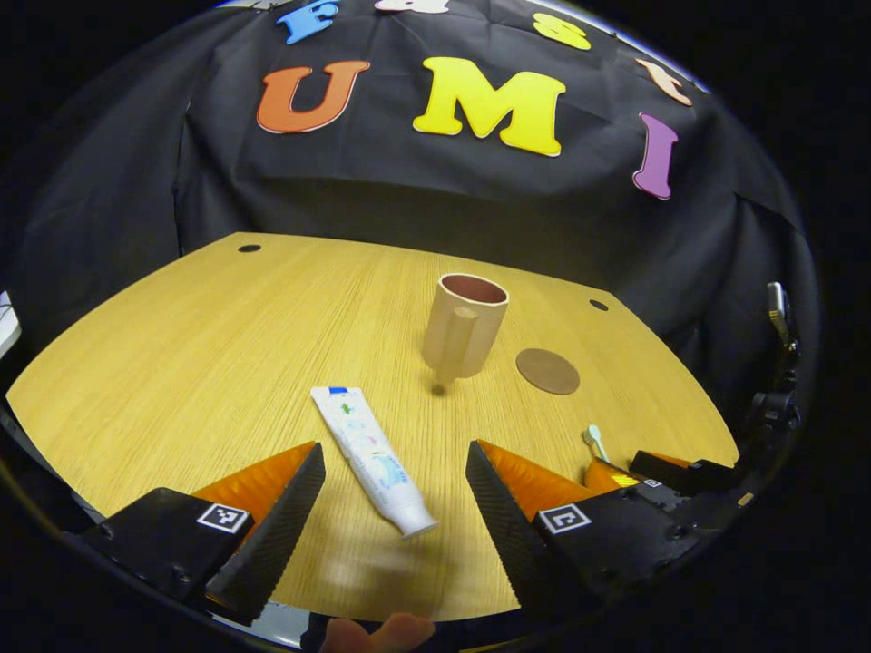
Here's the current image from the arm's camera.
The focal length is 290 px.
In this photo, of the toothpaste @ [341, 402] and the coaster @ [546, 370], the more distant one is the coaster.
The width across the cup @ [462, 334] works out to seventy millimetres.
The range from the camera to the cup @ [462, 334] is two hundred thirty-four millimetres.
